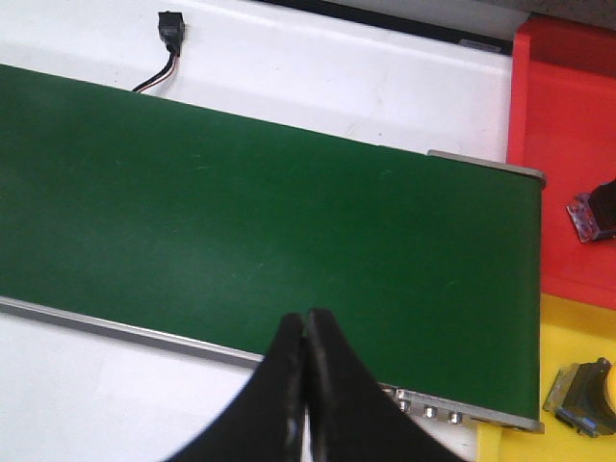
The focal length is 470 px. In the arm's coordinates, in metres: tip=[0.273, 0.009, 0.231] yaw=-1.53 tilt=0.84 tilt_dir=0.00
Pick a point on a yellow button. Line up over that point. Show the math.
Yellow button: at (611, 387)
Going straight down, the gripper lands at: (304, 414)
Offset right in the picture: about 0.163 m
Offset up in the picture: about 0.011 m
Picture right, in the arm's axes = (cos(yaw), sin(yaw)) = (cos(-1.53), sin(-1.53)) = (0.041, -0.999)
Picture up, in the arm's axes = (-sin(yaw), cos(yaw)) = (0.999, 0.041)
Move = offset right * picture right + offset up * picture up = 0.163 * (0.041, -0.999) + 0.011 * (0.999, 0.041) = (0.018, -0.162) m
Target = tip + move = (0.273, 0.009) + (0.018, -0.162) = (0.291, -0.153) m
Distance to move = sqrt(0.018^2 + (-0.162)^2) = 0.163 m
Lined up already (within 0.02 m)? 0.163 >= 0.02, so no
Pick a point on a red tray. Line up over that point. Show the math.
Red tray: at (563, 116)
Going straight down, the gripper lands at: (304, 414)
Offset right in the picture: about 0.228 m
Offset up in the picture: about 0.242 m
Picture right, in the arm's axes = (cos(yaw), sin(yaw)) = (cos(-1.53), sin(-1.53)) = (0.041, -0.999)
Picture up, in the arm's axes = (-sin(yaw), cos(yaw)) = (0.999, 0.041)
Move = offset right * picture right + offset up * picture up = 0.228 * (0.041, -0.999) + 0.242 * (0.999, 0.041) = (0.251, -0.218) m
Target = tip + move = (0.273, 0.009) + (0.251, -0.218) = (0.524, -0.209) m
Distance to move = sqrt(0.251^2 + (-0.218)^2) = 0.332 m
Lined up already (within 0.02 m)? 0.332 >= 0.02, so no
